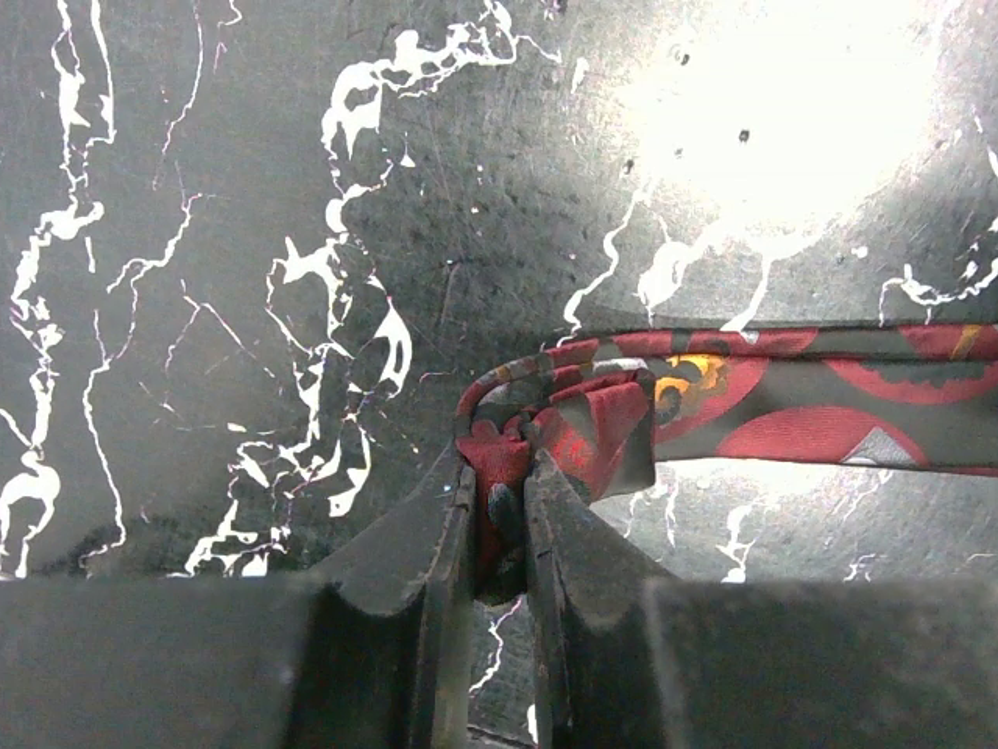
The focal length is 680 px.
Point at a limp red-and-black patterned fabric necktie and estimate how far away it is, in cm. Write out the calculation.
Location: (966, 398)
Endpoints: (815, 329), (823, 463)
Size in the image = √((823 - 815)² + (463 - 329)²) = 134 px
Actual size ≈ 4.1 cm
Depth = focal length · actual size / size in the image = 680 · 4.1 / 134 = 20.8 cm
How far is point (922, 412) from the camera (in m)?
0.20
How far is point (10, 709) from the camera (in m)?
0.03
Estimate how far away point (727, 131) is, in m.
0.19
